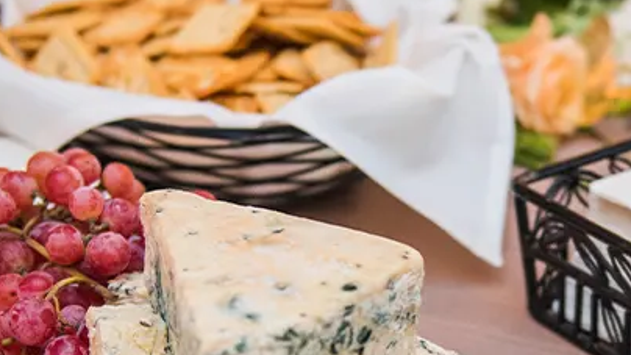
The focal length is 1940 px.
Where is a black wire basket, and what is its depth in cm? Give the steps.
Position in the image: (222, 160)
Edge pixels: (72, 141), (360, 175)
Span in pixels = sqrt((360 - 72)^2 + (175 - 141)^2) = 290 px
Actual span: about 13.6 cm
Depth = focal length * actual span / span in pixels = 1940 * 13.6 / 290 = 91.0 cm
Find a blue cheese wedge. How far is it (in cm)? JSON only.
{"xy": [281, 341], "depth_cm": 72.6}
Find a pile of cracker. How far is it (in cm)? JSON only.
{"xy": [202, 39], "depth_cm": 97.3}
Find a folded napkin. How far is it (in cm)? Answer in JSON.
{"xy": [355, 114], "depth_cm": 91.4}
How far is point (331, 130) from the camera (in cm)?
91.0
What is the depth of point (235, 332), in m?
0.72
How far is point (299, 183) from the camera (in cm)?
92.3
